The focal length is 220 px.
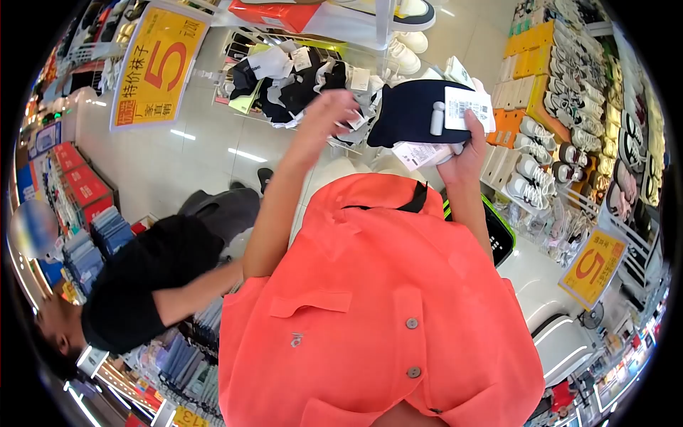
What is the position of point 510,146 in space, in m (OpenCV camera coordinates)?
(0.814, -0.357, 0.788)

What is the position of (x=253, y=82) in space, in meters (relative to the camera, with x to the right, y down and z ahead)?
(-0.277, -0.423, 0.540)

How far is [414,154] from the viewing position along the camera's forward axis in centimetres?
28.7

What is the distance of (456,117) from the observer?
23.4cm

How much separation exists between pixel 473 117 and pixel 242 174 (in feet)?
5.17

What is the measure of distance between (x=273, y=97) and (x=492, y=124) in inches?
23.47

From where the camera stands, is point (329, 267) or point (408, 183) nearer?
point (329, 267)

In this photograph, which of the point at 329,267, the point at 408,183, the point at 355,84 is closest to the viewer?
the point at 329,267

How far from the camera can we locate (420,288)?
22.1 cm

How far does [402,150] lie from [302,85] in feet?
1.41

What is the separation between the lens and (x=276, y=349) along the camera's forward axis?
0.18 meters

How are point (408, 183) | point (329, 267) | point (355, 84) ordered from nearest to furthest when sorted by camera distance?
point (329, 267) < point (408, 183) < point (355, 84)

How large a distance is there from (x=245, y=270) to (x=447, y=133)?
0.37 metres

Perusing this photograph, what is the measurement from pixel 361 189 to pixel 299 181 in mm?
143

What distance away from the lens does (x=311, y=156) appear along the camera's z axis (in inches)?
11.39

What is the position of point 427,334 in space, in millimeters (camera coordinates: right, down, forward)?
(81, 111, 177)

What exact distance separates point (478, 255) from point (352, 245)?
0.600 feet

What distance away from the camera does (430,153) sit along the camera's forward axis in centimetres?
28.5

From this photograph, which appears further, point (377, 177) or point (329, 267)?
point (377, 177)

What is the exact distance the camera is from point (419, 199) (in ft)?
1.30

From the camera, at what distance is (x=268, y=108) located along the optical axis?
619mm

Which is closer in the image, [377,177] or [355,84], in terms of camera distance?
[377,177]

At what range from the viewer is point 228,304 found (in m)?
0.29
